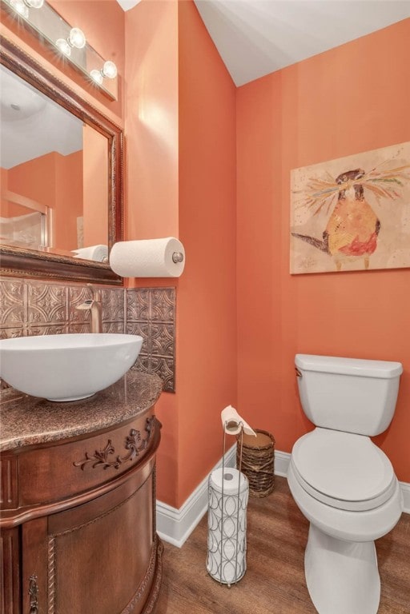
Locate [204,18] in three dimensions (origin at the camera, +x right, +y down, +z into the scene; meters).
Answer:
(0.00, -1.50, 1.47)

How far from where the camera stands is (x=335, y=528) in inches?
35.8

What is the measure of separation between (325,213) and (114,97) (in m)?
1.24

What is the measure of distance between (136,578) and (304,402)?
1024 mm

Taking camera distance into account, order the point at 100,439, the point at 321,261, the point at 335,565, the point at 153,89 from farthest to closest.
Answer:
the point at 321,261, the point at 153,89, the point at 335,565, the point at 100,439

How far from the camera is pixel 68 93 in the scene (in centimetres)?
115

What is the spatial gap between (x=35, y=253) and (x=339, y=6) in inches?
72.4

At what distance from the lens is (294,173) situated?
5.54ft

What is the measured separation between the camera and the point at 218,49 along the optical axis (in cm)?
163

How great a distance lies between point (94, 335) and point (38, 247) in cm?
38

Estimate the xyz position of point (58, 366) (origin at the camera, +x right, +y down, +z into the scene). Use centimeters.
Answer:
(-33, 14, 64)

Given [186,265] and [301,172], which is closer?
[186,265]

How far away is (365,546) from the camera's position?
101 cm

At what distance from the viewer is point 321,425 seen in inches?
57.0

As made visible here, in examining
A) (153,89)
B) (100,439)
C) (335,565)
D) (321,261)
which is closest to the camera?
(100,439)

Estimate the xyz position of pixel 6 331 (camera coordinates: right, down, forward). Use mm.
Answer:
(-660, 81, 941)

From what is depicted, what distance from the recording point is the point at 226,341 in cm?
174

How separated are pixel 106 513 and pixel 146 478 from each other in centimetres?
16

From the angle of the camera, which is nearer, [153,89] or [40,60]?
[40,60]

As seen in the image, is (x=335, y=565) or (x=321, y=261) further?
(x=321, y=261)

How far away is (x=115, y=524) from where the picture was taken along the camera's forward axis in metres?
0.75

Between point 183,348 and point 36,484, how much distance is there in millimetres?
766

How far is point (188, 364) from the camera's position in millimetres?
1336
